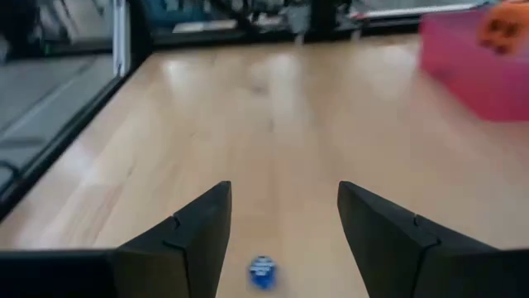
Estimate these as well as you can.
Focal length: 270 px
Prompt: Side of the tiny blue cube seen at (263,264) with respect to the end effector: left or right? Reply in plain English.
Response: The lateral correction needed for the tiny blue cube seen at (263,264) is to the left.

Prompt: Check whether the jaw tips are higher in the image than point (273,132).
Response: No.

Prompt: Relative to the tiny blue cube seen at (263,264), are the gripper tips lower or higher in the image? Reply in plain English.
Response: The gripper tips are higher in the image.

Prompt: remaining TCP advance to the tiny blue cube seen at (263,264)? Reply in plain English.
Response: Along the gripper's pointing direction, the tiny blue cube seen at (263,264) lies ahead of the fingertips by 3.2 centimetres.

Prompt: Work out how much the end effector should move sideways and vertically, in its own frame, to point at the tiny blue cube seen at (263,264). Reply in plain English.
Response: The alignment correction needed for the tiny blue cube seen at (263,264) in the tool frame is 1.1 centimetres to the left and 6.9 centimetres down.

